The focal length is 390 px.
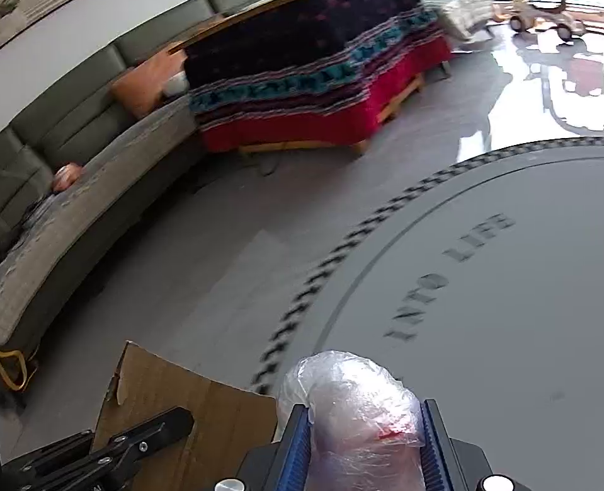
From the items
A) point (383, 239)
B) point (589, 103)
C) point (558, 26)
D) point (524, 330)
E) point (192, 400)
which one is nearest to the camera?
point (192, 400)

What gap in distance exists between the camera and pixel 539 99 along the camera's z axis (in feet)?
4.625

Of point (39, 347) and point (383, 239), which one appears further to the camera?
point (39, 347)

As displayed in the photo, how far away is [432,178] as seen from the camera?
0.471m

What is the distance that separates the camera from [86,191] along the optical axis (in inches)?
56.22

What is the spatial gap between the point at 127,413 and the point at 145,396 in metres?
0.014

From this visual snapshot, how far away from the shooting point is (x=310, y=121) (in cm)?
142.7

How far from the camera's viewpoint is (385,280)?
374mm

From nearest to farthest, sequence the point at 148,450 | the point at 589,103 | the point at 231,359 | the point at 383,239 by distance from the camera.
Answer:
1. the point at 148,450
2. the point at 383,239
3. the point at 231,359
4. the point at 589,103

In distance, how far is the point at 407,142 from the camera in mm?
1443

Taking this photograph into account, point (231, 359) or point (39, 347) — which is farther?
point (39, 347)

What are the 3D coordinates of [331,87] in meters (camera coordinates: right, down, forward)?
(0.082, -0.543, 1.244)

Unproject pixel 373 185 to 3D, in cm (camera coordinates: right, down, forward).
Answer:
(23.6, -20.8, 130.0)

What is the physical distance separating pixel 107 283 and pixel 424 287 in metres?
1.651

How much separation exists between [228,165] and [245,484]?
196.2 centimetres

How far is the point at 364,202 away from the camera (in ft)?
4.080

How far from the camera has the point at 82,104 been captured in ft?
6.161

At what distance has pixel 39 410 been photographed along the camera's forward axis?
49.02 inches

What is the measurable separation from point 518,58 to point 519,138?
107.4 centimetres

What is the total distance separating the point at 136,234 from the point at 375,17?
1.470 m

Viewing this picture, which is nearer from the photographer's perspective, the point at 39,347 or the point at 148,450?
the point at 148,450

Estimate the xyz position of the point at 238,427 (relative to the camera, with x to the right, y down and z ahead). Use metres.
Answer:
(-0.037, 0.097, 0.193)

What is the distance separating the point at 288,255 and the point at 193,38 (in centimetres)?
101.5
